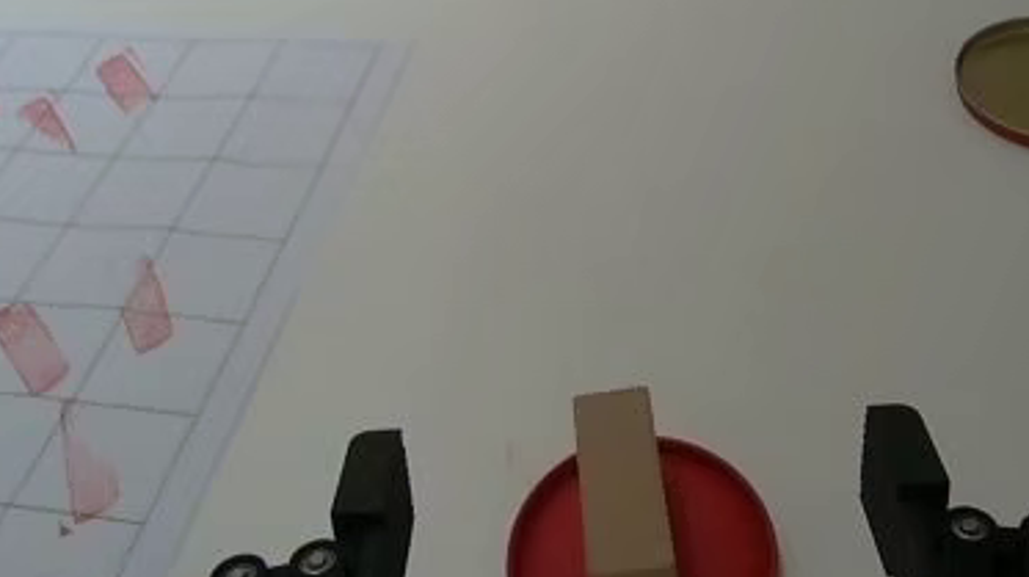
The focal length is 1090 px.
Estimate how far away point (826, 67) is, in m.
0.387
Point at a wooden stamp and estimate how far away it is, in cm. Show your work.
Location: (624, 517)
Edge pixels: (583, 519), (668, 508)
Span in the image = √((668 - 583)² + (519 - 508)²) = 86 px
True span ≈ 1.8 cm
Depth = focal length × true span / span in the image = 1090 × 1.8 / 86 = 22.8 cm
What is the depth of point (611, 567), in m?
0.227
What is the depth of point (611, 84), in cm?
38.9
